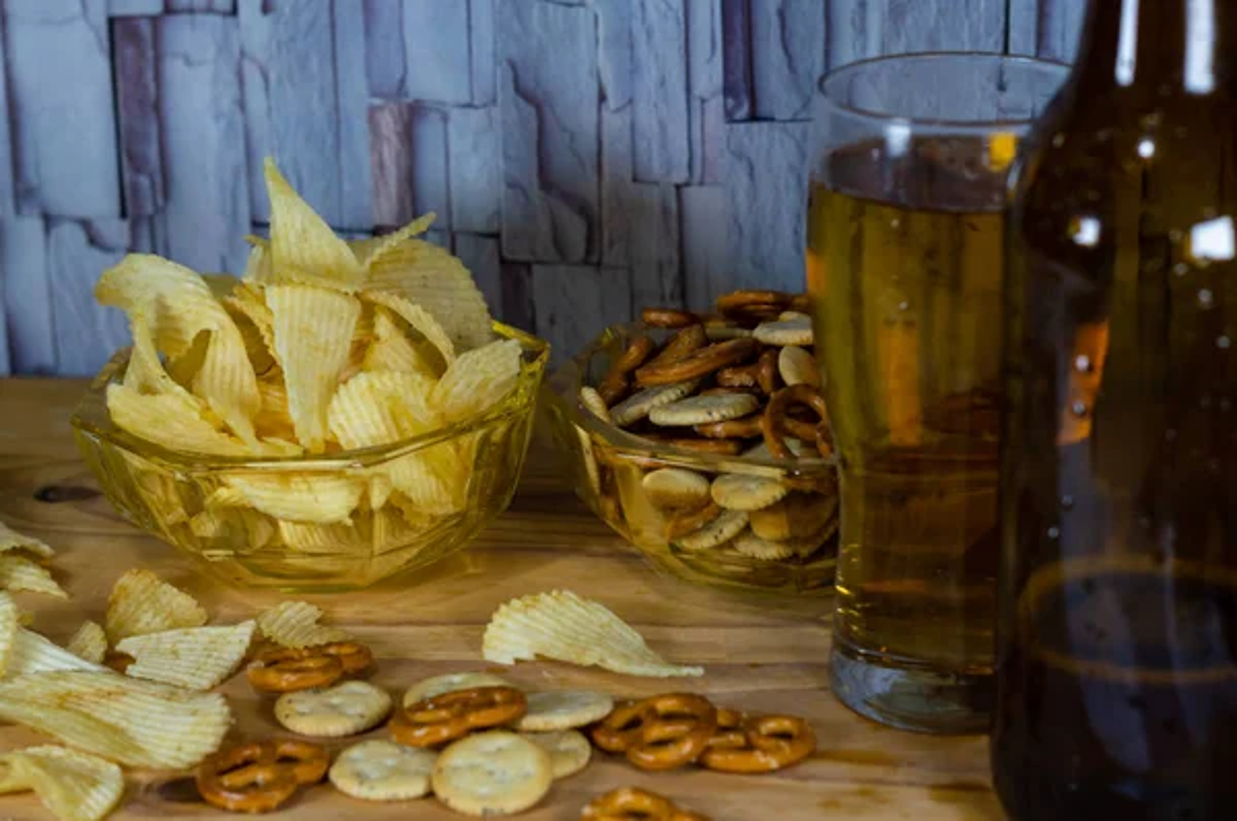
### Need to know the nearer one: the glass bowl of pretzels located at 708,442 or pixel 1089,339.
Pixel 1089,339

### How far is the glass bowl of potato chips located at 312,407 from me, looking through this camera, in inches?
Approximately 28.8 inches

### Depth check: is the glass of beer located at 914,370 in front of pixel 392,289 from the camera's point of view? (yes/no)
Yes

